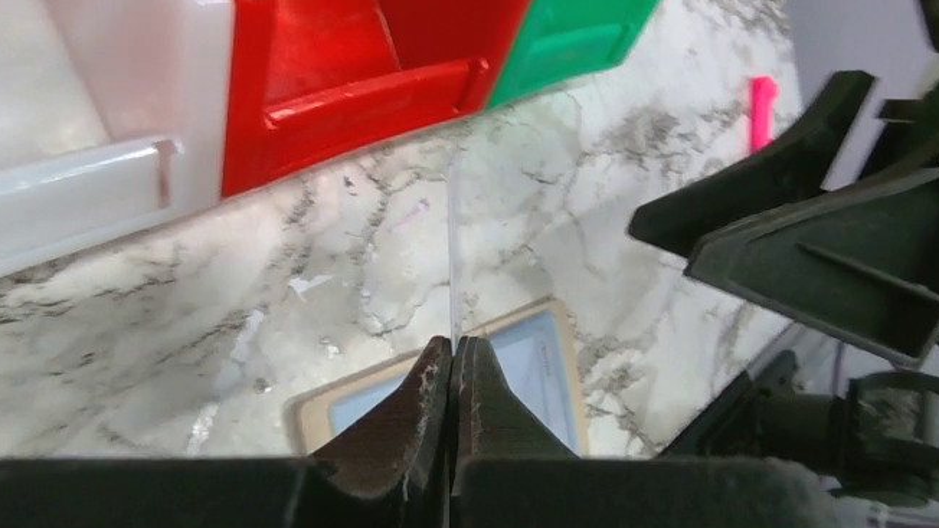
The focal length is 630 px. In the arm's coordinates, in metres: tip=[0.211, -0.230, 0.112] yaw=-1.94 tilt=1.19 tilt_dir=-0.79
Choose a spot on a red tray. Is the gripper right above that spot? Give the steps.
Red tray: pixel (380, 2)
Spot straight below the gripper: (263, 353)
Offset right in the image ≈ 0.038 m
Offset up in the image ≈ 0.146 m
Image right, in the arm's axes = (cos(yaw), sin(yaw)) = (cos(-1.94), sin(-1.94)) = (-0.361, -0.933)
Image up, in the arm's axes = (-sin(yaw), cos(yaw)) = (0.933, -0.361)
Move = offset right * image right + offset up * image up = 0.038 * (-0.361, -0.933) + 0.146 * (0.933, -0.361) = (0.123, -0.088) m
New position = tip + move = (0.211, -0.230) + (0.123, -0.088) = (0.334, -0.318) m
Distance to move = sqrt(0.123^2 + (-0.088)^2) = 0.151 m
Lined up (within 0.02 m)? 0.151 >= 0.02, so no
